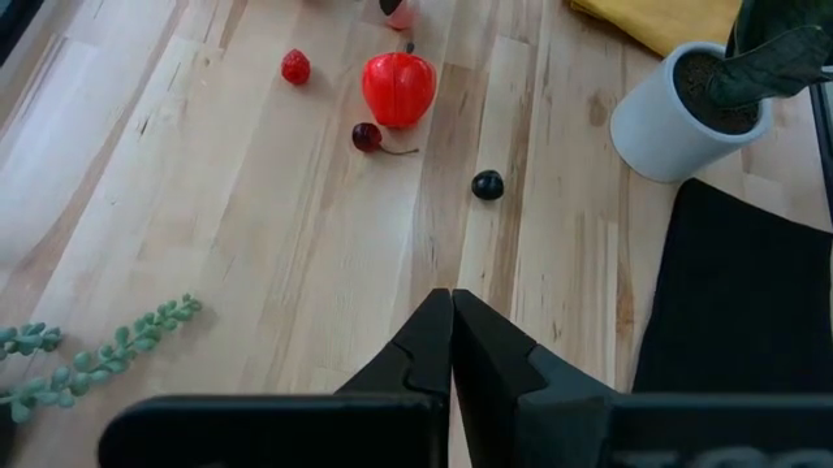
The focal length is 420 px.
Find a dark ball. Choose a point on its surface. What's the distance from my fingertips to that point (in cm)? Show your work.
Where the fingertips would meet: at (458, 311), depth ≈ 11.0 cm
Dark ball: at (488, 185), depth ≈ 33.0 cm
Ahead = object depth - fingertip depth = 33.0 - 11.0 = 22.0 cm
Right of the fingertips ≈ 4.4 cm
Down from the fingertips ≈ -6.0 cm
Total distance = √(ahead² + right² + down²) = √(22.0² + 4.4² + (-6.0)²) = 23.2 cm
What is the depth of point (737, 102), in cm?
31.4
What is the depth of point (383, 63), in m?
0.31
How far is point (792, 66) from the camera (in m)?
0.25
